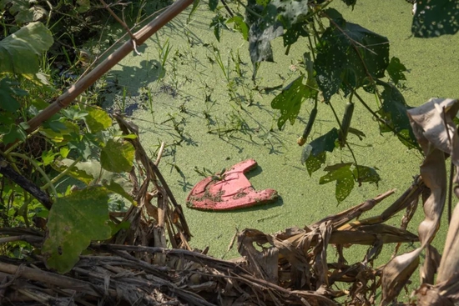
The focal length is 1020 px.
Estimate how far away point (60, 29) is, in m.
4.832
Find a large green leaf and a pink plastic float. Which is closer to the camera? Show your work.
Large green leaf: at (349, 56), depth ≈ 240.2 cm
Pink plastic float: at (229, 190), depth ≈ 380.6 cm
Depths: 240.2 < 380.6
Closer: large green leaf
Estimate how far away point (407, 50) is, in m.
4.498
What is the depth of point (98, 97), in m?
4.435
